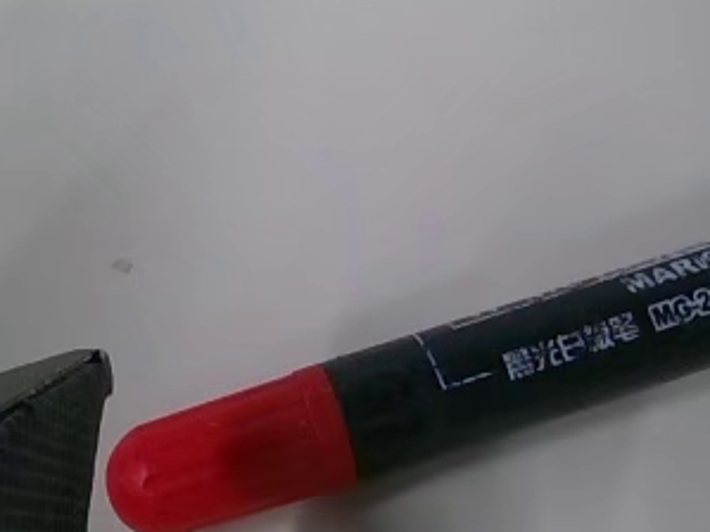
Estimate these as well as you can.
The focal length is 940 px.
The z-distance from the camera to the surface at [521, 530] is 13.3cm.
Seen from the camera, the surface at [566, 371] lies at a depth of 12.8cm.
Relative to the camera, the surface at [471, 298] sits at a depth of 15.5cm.
